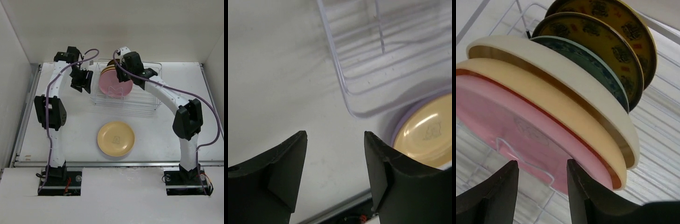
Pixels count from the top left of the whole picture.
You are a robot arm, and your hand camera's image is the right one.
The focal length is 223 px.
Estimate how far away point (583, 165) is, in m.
0.149
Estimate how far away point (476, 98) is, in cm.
16.3
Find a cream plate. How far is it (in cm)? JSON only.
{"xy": [555, 73], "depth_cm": 13.9}
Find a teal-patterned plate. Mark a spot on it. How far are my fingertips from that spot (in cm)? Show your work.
Where the fingertips would meet: pixel (542, 164), depth: about 14.9 cm
Teal-patterned plate: pixel (594, 64), depth: about 19.5 cm
Forward = object depth - fingertip depth = 19.5 - 14.9 = 4.6 cm
Right of the fingertips: about 4.4 cm
Down from the fingertips: about -8.2 cm
Distance = sqrt(forward^2 + right^2 + down^2) = sqrt(4.6^2 + 4.4^2 + (-8.2)^2) = 10.4 cm
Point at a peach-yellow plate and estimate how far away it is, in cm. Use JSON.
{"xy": [555, 119], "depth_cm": 14.1}
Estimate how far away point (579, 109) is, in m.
0.146
